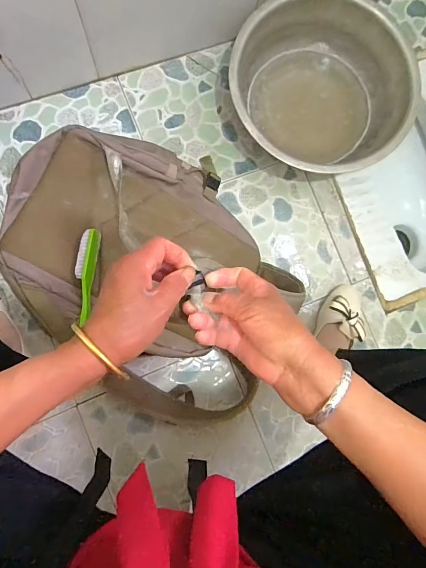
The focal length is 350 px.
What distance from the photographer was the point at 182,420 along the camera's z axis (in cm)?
68.0

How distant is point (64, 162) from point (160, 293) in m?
0.48

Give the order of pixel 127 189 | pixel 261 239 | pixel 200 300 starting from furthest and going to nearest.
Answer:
1. pixel 261 239
2. pixel 127 189
3. pixel 200 300

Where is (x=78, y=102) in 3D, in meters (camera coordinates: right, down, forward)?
(-0.268, -0.363, 0.687)

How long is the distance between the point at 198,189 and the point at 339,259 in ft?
1.09

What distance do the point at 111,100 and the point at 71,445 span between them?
66.9 centimetres

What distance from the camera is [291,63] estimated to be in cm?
74.5

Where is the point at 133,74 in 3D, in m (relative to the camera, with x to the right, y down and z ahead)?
(-0.163, -0.431, 0.710)

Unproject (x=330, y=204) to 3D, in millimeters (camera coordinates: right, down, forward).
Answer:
(252, -172, 755)

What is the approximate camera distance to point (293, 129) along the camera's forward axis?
28.72 inches

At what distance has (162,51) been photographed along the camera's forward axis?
0.70 metres

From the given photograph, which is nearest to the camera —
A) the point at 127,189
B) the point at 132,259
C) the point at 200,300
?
the point at 132,259

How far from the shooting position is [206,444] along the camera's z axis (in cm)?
68.5

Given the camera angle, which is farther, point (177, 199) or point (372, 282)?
point (372, 282)

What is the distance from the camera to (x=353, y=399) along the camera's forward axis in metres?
0.27

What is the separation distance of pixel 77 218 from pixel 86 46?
1.003ft

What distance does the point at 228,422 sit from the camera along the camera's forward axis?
2.276 feet

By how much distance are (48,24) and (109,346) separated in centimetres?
56.9

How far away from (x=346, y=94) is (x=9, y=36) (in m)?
0.65

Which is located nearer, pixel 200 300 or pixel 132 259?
pixel 132 259

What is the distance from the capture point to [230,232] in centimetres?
69.6

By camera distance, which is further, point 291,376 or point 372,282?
point 372,282

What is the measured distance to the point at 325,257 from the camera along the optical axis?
752 mm
